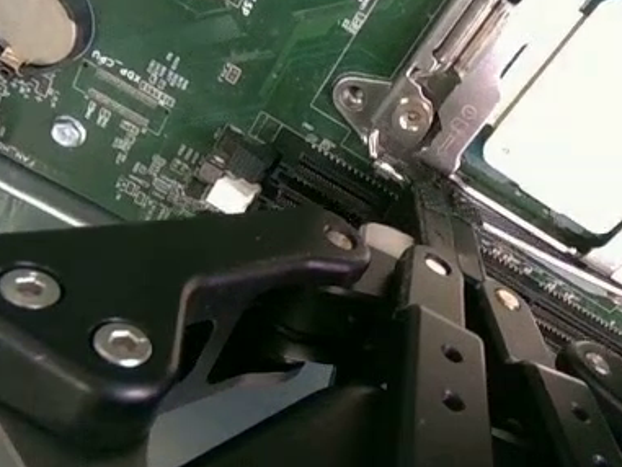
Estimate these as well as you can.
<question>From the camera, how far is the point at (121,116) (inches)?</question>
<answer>It's roughly 6.2 inches from the lens.</answer>
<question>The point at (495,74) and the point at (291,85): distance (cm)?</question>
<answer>Approximately 4.5 centimetres.</answer>
